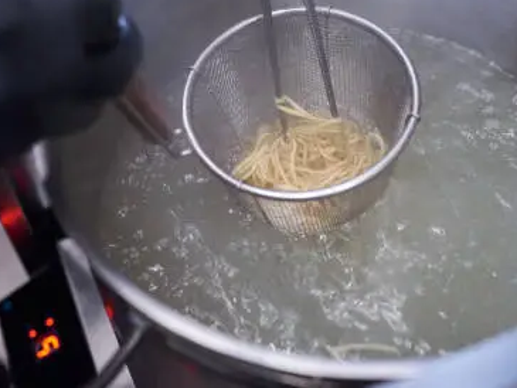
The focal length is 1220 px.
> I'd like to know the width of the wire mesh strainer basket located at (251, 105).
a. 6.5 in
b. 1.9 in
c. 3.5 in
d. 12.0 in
a.
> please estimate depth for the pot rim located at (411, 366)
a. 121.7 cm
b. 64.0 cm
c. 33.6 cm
b.
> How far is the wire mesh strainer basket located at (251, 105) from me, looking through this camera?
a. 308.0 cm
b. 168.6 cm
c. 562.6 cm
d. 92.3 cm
d.
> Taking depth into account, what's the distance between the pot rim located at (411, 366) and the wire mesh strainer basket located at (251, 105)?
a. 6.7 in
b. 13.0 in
b.
